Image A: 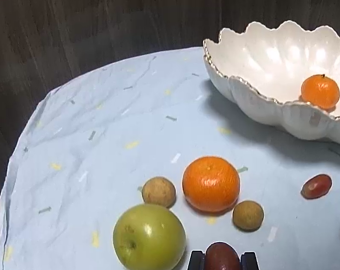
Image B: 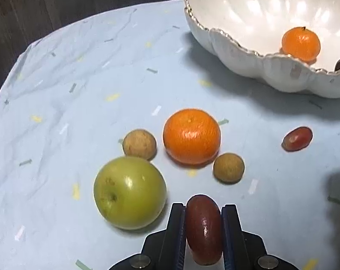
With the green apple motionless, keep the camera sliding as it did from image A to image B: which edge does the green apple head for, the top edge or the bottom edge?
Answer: the top edge
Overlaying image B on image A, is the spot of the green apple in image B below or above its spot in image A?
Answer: above
